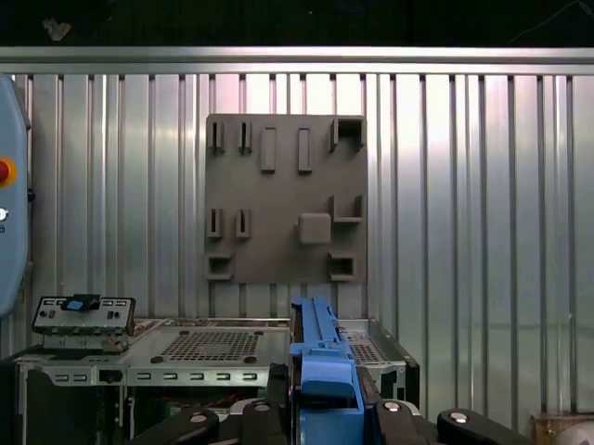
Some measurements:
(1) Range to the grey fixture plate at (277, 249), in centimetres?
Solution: 46.8 centimetres.
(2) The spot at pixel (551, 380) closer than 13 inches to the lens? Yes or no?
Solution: No.
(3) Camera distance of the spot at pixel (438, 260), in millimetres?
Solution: 483 millimetres.
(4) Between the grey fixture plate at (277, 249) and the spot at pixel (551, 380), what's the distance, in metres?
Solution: 0.405 metres.
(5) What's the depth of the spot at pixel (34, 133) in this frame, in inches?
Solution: 18.7 inches.
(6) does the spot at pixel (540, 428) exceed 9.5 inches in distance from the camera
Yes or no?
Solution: Yes.
